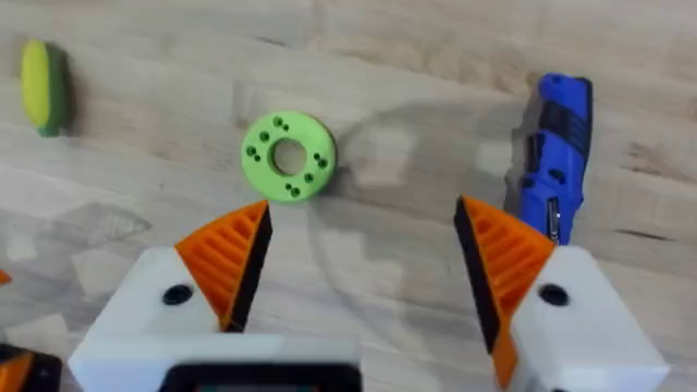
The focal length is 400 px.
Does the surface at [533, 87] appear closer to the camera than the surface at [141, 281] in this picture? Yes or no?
no

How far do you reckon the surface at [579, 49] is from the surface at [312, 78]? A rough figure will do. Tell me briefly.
About 0.25 m apart.

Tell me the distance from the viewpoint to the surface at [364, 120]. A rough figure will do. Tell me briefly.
Depth: 0.39 m.

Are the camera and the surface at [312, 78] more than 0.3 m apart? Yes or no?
yes

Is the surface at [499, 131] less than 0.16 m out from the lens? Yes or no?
no

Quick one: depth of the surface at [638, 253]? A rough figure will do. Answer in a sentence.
I'd estimate 0.39 m.

